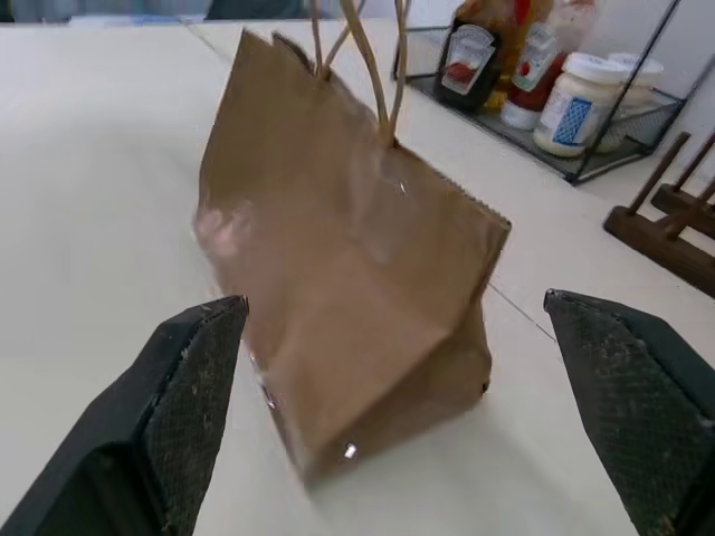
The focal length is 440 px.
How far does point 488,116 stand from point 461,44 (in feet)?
0.32

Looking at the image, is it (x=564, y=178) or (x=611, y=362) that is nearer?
(x=611, y=362)

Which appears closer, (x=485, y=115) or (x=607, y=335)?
(x=607, y=335)

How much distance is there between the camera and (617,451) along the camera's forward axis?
7.6 cm

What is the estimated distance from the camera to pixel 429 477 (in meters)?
0.20

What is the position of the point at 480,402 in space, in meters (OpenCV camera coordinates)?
(0.071, 0.075, 0.240)

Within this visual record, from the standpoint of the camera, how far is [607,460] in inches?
3.10

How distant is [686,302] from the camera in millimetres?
356

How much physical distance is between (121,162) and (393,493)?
32.7 cm

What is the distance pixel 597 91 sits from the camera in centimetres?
46.6

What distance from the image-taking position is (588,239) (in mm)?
400

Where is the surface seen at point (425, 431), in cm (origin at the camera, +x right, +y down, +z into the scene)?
(3.7, 8.3, 22.1)

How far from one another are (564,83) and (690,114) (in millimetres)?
201

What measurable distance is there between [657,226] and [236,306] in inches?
17.02

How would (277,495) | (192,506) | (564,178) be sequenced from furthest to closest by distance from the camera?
1. (564,178)
2. (277,495)
3. (192,506)

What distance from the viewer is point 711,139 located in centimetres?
43.0

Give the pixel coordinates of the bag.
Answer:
[345,268]

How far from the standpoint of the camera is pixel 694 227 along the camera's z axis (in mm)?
440
